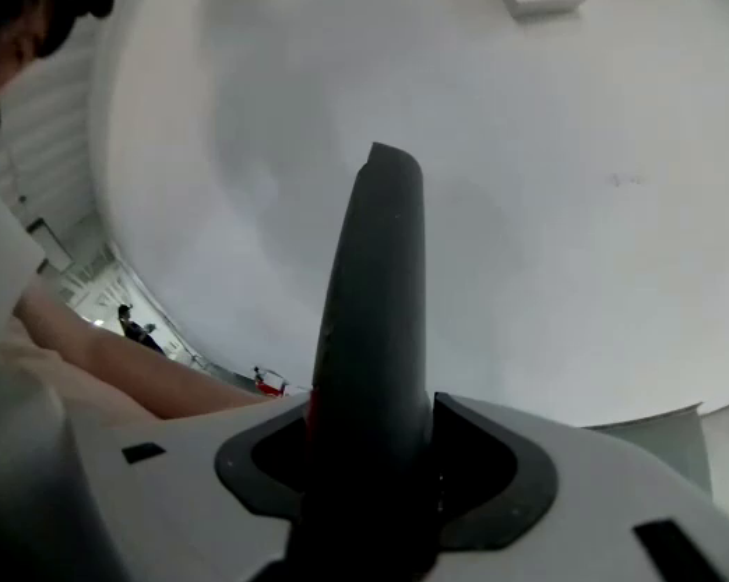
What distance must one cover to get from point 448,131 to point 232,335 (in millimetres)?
1386

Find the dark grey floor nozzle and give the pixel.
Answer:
[372,342]

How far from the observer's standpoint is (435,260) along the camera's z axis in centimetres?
36.1

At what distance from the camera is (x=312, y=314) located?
2.113 ft

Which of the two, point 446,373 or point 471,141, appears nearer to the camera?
point 471,141

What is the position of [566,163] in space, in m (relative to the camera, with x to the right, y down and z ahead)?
(0.257, -0.170, 0.177)

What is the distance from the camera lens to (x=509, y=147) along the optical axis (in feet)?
0.669

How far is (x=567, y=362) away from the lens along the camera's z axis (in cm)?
37.0

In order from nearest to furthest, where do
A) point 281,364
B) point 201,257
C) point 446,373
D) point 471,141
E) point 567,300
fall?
point 471,141
point 567,300
point 446,373
point 201,257
point 281,364

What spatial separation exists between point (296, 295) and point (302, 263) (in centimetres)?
13.4

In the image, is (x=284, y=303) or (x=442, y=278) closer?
(x=442, y=278)

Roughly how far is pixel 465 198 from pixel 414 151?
10.2 centimetres

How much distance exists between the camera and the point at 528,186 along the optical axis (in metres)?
0.221

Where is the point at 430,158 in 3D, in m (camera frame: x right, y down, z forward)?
(0.089, -0.187, 0.258)

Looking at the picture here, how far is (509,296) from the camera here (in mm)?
340

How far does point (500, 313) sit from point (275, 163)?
53.0cm

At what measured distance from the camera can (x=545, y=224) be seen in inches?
9.37

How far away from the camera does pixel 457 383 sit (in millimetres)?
595
